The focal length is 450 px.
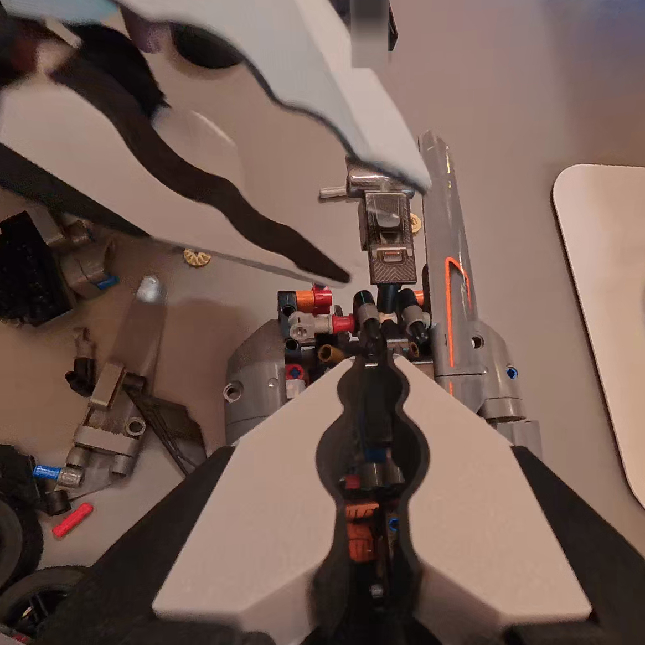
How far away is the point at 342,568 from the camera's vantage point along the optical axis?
6.9 centimetres

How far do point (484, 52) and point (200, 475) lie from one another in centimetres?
35.1

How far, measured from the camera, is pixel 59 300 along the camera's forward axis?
0.668ft

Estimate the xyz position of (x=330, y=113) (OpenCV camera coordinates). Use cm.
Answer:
(0.4, -5.1, 12.6)

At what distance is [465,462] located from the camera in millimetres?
84

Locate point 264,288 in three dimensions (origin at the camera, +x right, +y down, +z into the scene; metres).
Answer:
(-0.027, -0.013, 0.238)

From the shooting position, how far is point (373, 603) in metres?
0.128

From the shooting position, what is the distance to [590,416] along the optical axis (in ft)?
0.718

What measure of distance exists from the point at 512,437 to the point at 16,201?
25.2 cm

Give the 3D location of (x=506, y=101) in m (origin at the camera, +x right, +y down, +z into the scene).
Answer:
(0.125, -0.141, 0.316)

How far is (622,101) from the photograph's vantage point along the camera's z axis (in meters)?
0.329

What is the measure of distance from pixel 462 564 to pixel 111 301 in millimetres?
209

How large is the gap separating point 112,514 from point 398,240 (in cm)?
15.9

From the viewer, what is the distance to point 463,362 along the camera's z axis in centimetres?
15.3

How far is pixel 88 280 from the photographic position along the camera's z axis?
216mm

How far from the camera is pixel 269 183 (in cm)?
26.8
